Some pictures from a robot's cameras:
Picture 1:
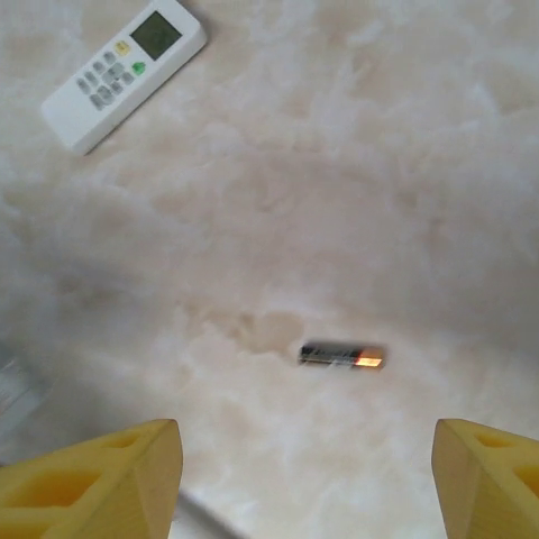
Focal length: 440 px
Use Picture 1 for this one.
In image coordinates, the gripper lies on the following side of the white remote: right.
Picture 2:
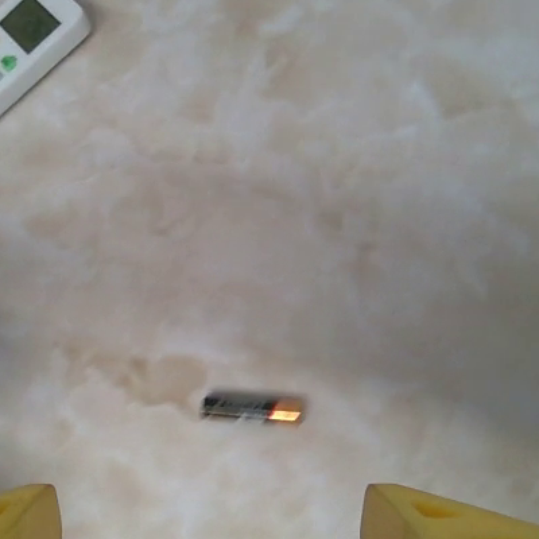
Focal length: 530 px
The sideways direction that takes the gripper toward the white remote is left.
